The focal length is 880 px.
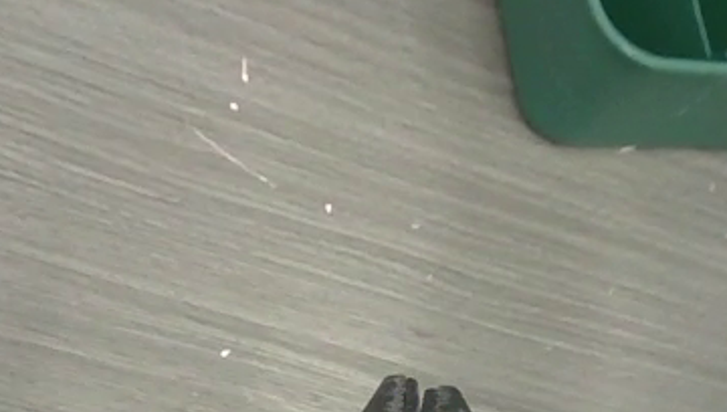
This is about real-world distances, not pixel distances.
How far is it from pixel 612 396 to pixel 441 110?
14.3 centimetres

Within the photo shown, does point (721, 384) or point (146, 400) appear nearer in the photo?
point (146, 400)

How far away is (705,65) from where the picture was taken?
0.325m

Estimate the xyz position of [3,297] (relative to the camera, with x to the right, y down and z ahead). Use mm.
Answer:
(-123, 32, 306)

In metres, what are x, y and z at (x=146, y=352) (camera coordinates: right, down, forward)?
(-0.076, 0.052, 0.311)

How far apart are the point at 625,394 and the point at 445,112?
0.144 m

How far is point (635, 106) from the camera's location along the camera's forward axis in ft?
1.155

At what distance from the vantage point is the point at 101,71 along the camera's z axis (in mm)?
350

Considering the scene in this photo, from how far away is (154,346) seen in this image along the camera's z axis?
31.3 centimetres

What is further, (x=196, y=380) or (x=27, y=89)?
(x=27, y=89)

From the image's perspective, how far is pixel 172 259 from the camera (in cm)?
32.7

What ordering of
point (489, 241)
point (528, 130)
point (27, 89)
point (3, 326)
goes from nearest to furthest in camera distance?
point (3, 326) < point (27, 89) < point (489, 241) < point (528, 130)

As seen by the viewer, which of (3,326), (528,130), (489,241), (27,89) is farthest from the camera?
(528,130)

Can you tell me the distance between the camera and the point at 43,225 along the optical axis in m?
0.320

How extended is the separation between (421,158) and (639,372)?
0.429 ft

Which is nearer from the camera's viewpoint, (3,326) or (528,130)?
(3,326)

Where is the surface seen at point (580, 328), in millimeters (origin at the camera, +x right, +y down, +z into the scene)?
(93, 52, 362)

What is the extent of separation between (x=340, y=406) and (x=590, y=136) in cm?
16.3

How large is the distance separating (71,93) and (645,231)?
0.248 metres

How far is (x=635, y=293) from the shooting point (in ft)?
1.234

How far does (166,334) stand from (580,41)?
0.189 metres

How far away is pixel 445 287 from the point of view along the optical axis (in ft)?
1.157

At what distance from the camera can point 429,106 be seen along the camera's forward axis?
1.265 ft
